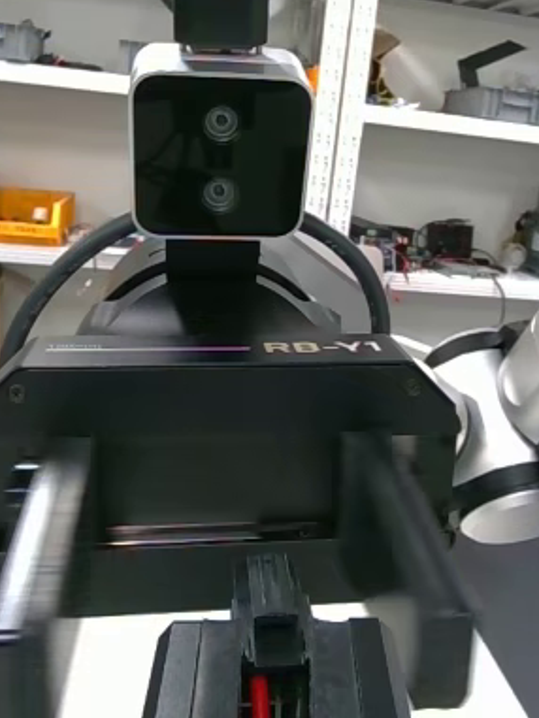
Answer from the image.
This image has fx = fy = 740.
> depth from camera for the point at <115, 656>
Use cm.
~81.0 centimetres.
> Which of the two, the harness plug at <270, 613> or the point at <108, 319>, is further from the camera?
The point at <108, 319>.
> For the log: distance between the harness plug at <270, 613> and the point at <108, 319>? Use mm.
~118 millimetres.
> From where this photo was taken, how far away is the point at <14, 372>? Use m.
~0.174 metres.
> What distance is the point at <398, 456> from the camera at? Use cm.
~18.8 centimetres.
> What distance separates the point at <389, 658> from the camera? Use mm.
~107 millimetres.
